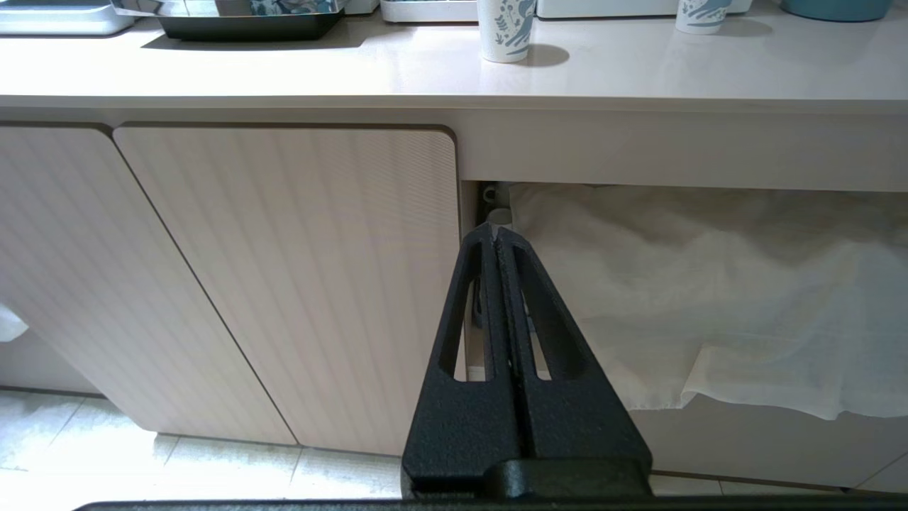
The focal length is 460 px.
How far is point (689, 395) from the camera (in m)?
0.765
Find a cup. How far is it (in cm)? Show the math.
Position in the image: (515, 27)
Opposite edges: (479, 31), (530, 31)
Size in pixels = 530 - 479 = 51 px
Actual size ≈ 5.5 cm
Depth = focal length * actual size / size in pixels = 460 * 5.5 / 51 = 49.6 cm
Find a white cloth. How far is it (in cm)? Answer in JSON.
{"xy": [733, 288], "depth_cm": 73.4}
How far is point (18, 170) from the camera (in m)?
0.596
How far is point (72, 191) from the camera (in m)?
0.609
